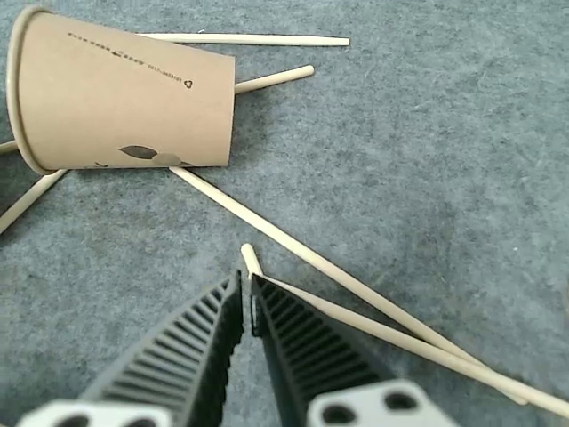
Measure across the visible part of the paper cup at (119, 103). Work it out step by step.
Actual size ≈ 4.8 cm
Endpoints: (117, 167), (122, 31)
Apparent size = sqrt((122 - 117)^2 + (167 - 31)^2) = 136 px
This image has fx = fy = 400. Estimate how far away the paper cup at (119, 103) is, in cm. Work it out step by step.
Depth = focal length * actual size / apparent size = 400 * 4.8 / 136 = 14.1 cm
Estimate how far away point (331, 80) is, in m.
0.19
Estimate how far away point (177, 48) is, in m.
0.15
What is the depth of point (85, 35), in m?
0.14
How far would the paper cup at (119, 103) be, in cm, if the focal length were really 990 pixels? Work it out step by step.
Depth = focal length * actual size / apparent size = 990 * 4.8 / 136 = 34.9 cm
